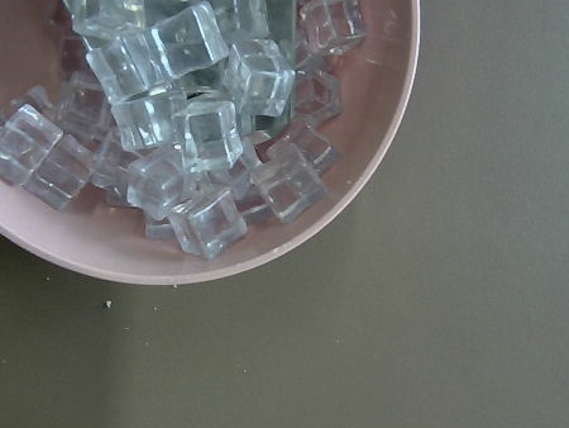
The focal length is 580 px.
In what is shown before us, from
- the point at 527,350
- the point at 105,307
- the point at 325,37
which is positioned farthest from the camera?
the point at 527,350

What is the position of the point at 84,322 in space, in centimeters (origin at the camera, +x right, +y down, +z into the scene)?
(-11.0, 6.0, 31.9)

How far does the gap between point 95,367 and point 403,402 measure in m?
0.18

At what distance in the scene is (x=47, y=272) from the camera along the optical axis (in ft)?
1.03

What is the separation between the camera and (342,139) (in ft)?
0.88

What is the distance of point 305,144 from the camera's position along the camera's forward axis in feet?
0.85

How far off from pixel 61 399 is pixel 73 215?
121mm

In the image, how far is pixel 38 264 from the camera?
12.39 inches

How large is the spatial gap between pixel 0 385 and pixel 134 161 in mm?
166

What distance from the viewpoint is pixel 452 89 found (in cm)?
33.1

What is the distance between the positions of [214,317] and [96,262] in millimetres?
111

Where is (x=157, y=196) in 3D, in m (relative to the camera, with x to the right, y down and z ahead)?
(-0.053, -0.007, 0.243)

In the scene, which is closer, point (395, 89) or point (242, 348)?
point (395, 89)

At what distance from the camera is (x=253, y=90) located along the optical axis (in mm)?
229

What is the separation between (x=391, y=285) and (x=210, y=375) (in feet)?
0.38

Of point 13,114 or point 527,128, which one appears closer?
point 13,114

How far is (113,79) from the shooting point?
22.9 centimetres

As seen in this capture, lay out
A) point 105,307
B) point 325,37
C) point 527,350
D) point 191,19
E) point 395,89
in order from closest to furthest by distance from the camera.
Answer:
point 191,19
point 395,89
point 325,37
point 105,307
point 527,350

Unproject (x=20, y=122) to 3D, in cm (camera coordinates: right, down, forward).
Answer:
(-10.9, -3.8, 23.9)

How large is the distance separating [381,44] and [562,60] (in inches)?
5.58

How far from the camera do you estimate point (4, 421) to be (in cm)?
31.8

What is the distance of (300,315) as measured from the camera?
0.33 meters

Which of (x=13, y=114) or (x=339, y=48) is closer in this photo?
(x=13, y=114)
